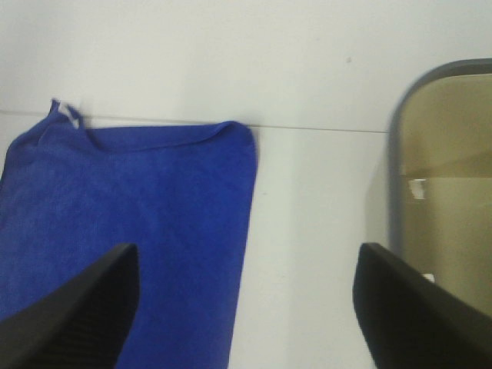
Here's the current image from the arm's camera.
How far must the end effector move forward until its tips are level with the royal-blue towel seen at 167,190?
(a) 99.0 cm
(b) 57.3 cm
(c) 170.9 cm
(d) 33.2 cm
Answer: (d)
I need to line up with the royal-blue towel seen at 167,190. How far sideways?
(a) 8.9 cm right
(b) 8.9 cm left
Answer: (b)
